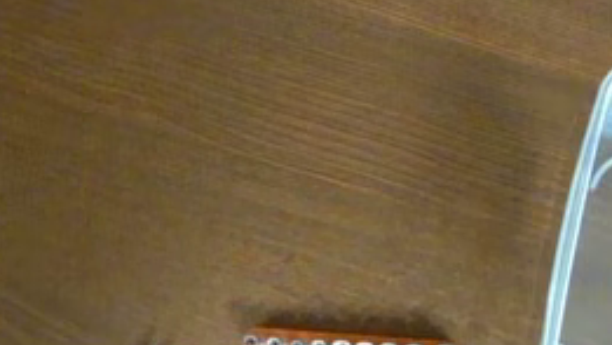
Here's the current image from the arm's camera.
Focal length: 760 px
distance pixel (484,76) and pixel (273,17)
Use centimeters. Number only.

13.8

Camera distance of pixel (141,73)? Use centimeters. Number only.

49.3

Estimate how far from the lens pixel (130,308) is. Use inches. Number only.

18.3

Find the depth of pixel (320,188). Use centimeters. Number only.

46.0

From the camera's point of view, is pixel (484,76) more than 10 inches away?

Yes

